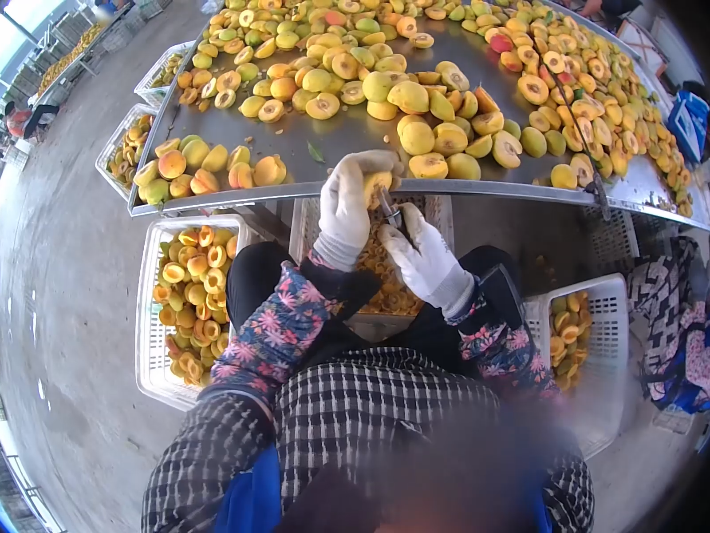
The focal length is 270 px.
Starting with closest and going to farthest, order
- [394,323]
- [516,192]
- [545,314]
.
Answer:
[516,192] → [545,314] → [394,323]

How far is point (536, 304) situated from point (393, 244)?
1.679 feet

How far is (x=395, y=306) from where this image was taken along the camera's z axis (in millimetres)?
759

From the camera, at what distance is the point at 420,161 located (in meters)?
0.430

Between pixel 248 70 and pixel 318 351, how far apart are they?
689 millimetres

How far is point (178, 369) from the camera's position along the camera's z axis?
0.686 metres

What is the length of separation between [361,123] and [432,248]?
389mm

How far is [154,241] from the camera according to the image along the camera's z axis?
2.168ft

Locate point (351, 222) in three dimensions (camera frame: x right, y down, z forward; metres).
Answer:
(-0.003, -0.045, 0.276)

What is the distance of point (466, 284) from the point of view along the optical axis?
11.36 inches

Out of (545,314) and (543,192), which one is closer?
(543,192)

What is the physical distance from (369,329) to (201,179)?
61.6 cm

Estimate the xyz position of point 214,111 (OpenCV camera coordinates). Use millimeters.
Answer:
(-347, -395, 546)

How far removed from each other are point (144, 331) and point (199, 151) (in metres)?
0.547

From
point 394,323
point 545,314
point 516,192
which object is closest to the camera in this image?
point 516,192

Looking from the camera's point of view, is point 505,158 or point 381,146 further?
point 381,146

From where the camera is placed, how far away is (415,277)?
0.930 ft

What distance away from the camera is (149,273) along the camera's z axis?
64.3cm

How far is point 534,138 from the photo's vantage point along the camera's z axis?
425 mm

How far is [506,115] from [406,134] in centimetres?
28.1

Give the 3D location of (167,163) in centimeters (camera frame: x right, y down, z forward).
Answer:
(-36.1, -20.2, 41.2)

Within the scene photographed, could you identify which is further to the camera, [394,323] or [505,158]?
[394,323]

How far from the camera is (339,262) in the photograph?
0.306m
